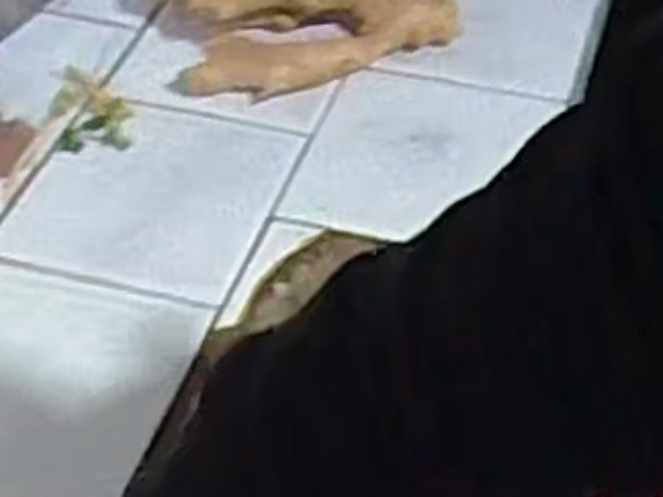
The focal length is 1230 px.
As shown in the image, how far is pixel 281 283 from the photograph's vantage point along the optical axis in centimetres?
69.5

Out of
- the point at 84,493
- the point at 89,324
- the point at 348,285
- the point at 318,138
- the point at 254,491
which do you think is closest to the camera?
the point at 348,285

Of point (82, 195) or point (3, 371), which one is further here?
point (82, 195)

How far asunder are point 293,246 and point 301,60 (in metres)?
0.147

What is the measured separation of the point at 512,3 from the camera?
826 mm

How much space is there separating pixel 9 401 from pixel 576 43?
43.8cm

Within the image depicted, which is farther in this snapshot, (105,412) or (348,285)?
(105,412)

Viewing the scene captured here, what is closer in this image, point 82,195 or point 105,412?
point 105,412

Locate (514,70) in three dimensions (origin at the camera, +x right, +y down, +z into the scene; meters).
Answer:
(0.120, -0.117, 0.795)

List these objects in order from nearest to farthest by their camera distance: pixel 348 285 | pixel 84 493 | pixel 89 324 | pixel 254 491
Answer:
pixel 348 285
pixel 254 491
pixel 84 493
pixel 89 324

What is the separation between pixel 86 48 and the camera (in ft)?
2.786

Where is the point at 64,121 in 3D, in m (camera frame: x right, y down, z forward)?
(-0.167, -0.080, 0.777)

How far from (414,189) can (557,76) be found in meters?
0.142

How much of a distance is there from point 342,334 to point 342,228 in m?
0.357

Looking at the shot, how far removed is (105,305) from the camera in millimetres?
695

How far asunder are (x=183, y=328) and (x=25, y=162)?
15.8 cm

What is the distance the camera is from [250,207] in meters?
0.735

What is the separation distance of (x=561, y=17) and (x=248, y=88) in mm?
223

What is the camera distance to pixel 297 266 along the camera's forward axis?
2.312 ft

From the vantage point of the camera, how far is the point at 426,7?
803 millimetres

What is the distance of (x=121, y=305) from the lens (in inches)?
27.33

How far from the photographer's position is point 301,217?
72.2cm

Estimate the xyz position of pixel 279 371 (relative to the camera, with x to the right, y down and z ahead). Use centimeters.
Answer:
(-1.5, 3.6, 36.9)
